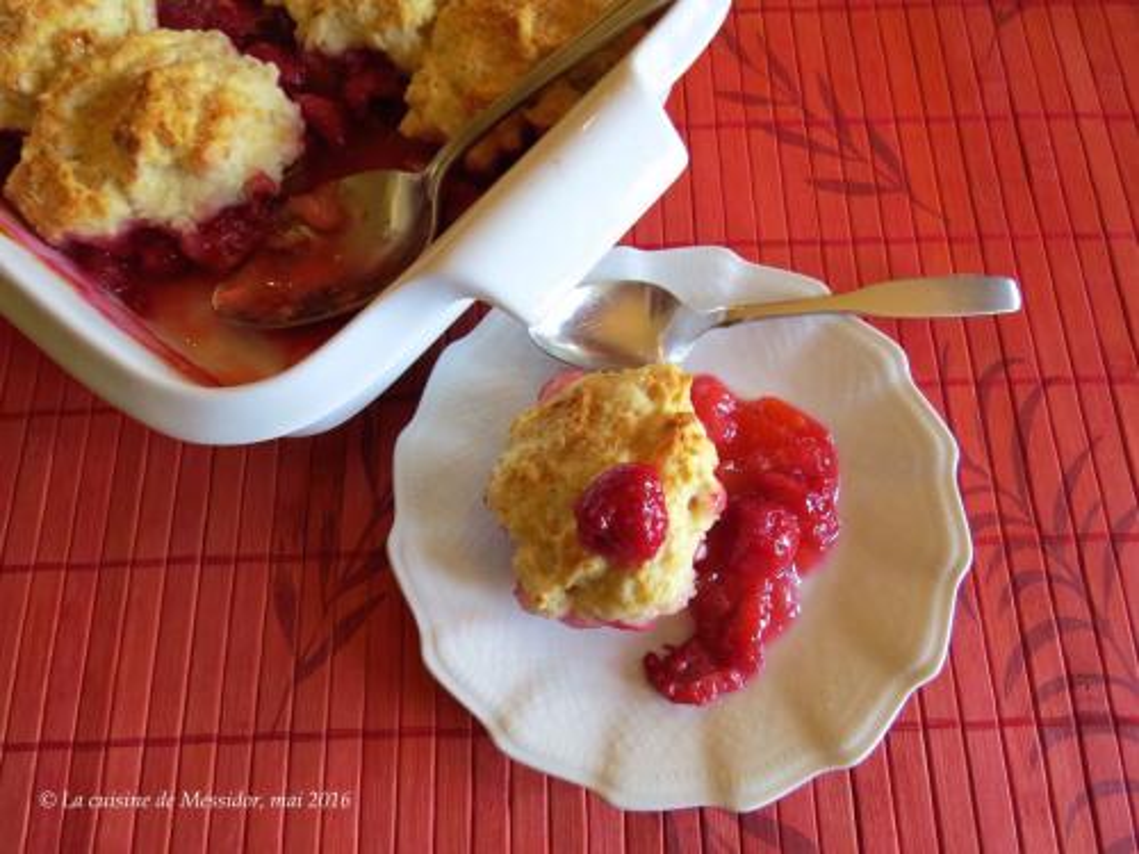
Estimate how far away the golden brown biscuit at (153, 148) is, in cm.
29.3
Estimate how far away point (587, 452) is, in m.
0.29
